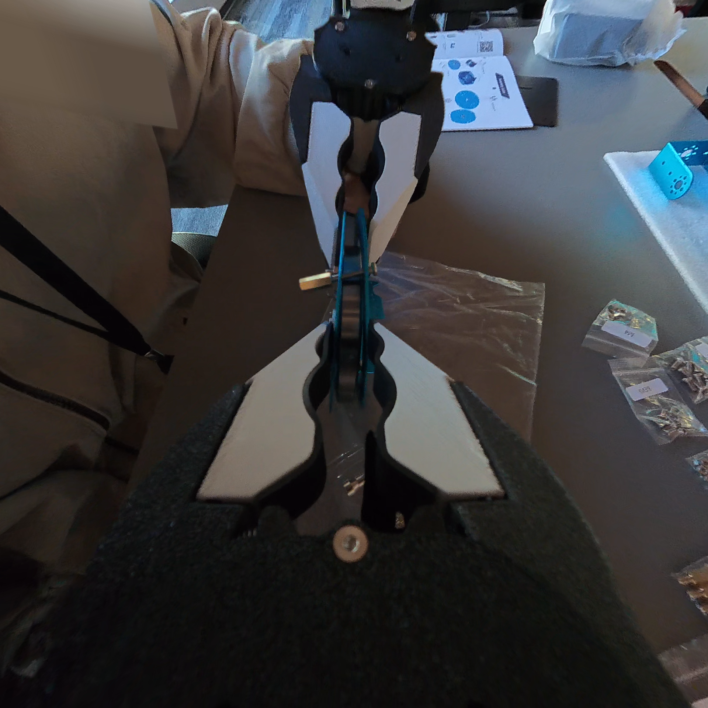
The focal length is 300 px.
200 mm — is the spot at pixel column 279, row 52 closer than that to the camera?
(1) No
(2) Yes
(1)
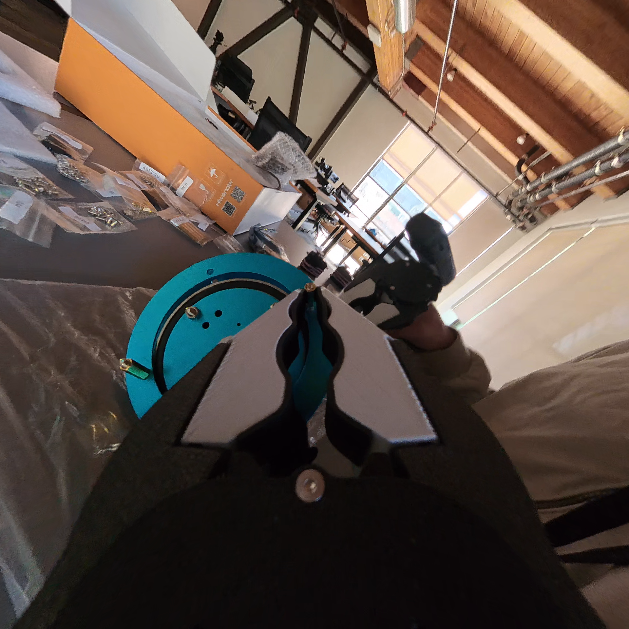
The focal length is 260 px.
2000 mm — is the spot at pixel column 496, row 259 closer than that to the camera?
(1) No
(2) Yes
(1)
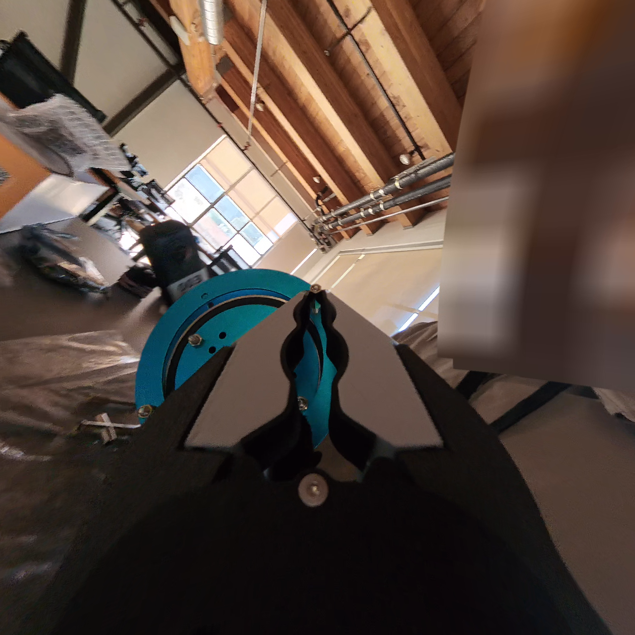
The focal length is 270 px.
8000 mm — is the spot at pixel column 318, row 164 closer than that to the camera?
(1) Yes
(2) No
(1)
